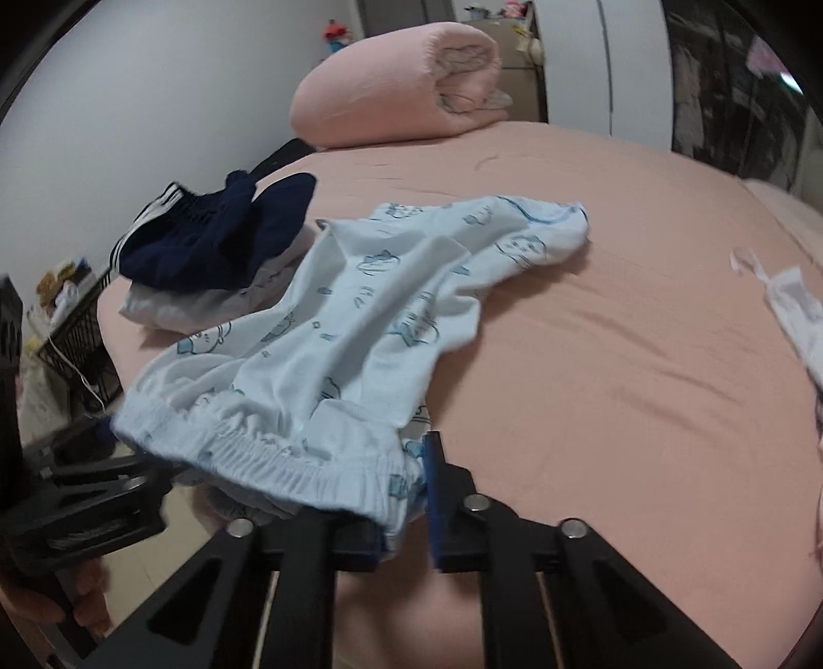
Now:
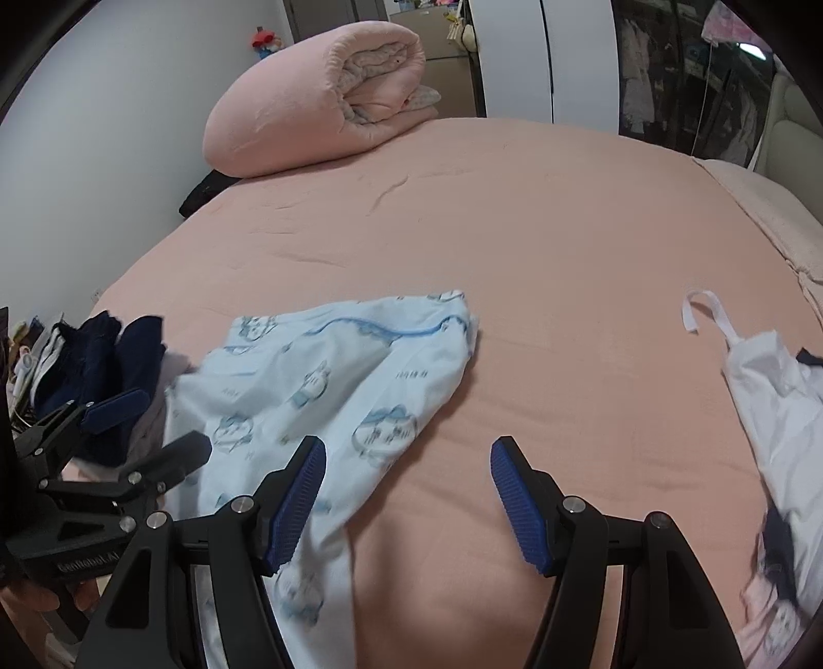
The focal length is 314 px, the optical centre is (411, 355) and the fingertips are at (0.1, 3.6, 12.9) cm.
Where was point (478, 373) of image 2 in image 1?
[590, 258]
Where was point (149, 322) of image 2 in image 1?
[303, 181]
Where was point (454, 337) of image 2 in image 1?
[577, 223]
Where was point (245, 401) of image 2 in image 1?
[397, 240]
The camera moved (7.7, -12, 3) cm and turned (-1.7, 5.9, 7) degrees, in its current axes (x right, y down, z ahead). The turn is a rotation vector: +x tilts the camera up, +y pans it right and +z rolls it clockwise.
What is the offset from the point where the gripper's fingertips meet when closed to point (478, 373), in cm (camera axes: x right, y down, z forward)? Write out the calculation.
In image 1: (590, 258)
Lens distortion: too large to triangulate
Depth by eye ≈ 21.1 cm
Right of the camera = (x - centre x) * depth / focal length = (478 - 411) * 21.1 / 314 = 4.5 cm
Down from the camera = (y - centre y) * depth / focal length = (373 - 355) * 21.1 / 314 = 1.2 cm
Offset = (right, down, depth) - fingertips = (4.5, 1.2, 21.1) - (0.1, 3.6, 12.9) = (4.4, -2.4, 8.2) cm
Between the fingers? no
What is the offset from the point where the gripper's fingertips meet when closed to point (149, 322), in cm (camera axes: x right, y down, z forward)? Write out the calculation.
In image 1: (303, 181)
Lens distortion: too large to triangulate
Depth by eye ≈ 19.0 cm
Right of the camera ≈ -21.5 cm
Down from the camera ≈ -2.7 cm
Offset = (right, down, depth) - fingertips = (-21.5, -2.7, 19.0) - (0.1, 3.6, 12.9) = (-21.6, -6.3, 6.1) cm
Between the fingers? no
